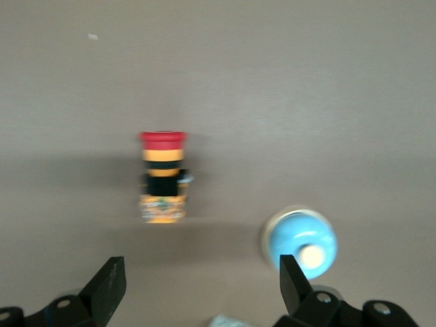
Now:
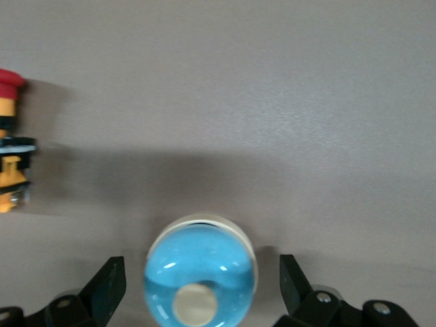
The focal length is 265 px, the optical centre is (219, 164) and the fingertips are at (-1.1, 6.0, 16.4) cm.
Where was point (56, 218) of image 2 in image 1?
[206, 218]
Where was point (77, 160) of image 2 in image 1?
[215, 181]
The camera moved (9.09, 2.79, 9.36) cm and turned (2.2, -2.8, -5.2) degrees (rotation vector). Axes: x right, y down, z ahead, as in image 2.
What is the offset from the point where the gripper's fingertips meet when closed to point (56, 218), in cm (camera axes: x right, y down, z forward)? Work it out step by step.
Same point in image 1: (206, 218)
Lens distortion: small
Corrected for the turn = (206, 218) rotated by (-2.2, 2.8, 5.2) degrees = (214, 228)
Parallax in x = 214 − 56 = 158 px
Pixels from centre = 214 − 219 = -5 px
Depth = (focal length × move right − pixels from centre × move ahead) ÷ parallax = (265 × 9.09 − (-5) × 9.36) ÷ 158 = (2408.85 − (-46.8)) ÷ 158 = 2455.65 ÷ 158 = 15.5 cm
Right of the camera = (x − centre x) × depth ÷ focal length = (56 − 219) × 15.5 ÷ 265 = -9.5 cm
Down from the camera = (y − centre y) × depth ÷ focal length = (218 − 164) × 15.5 ÷ 265 = 3.2 cm
Offset = (right, down, depth) − fingertips = (-9.5, 3.2, 15.5) − (-1.1, 6.0, 16.4) = (-8.4, -2.8, -0.9) cm
Between the fingers? no
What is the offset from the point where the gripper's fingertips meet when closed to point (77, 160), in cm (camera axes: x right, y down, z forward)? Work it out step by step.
Same point in image 1: (215, 181)
Lens distortion: small
Corrected for the turn = (215, 181) rotated by (-2.2, 2.8, 5.2) degrees = (226, 191)
Parallax in x = 226 − 77 = 149 px
Pixels from centre = 226 − 219 = 7 px
Depth = (focal length × move right − pixels from centre × move ahead) ÷ parallax = (265 × 9.09 − 7 × 9.36) ÷ 149 = (2408.85 − 65.52) ÷ 149 = 2343.33 ÷ 149 = 15.7 cm
Right of the camera = (x − centre x) × depth ÷ focal length = (77 − 219) × 15.7 ÷ 265 = -8.4 cm
Down from the camera = (y − centre y) × depth ÷ focal length = (160 − 164) × 15.7 ÷ 265 = -0.2 cm
Offset = (right, down, depth) − fingertips = (-8.4, -0.2, 15.7) − (-1.1, 6.0, 16.4) = (-7.3, -6.2, -0.7) cm
Between the fingers? no
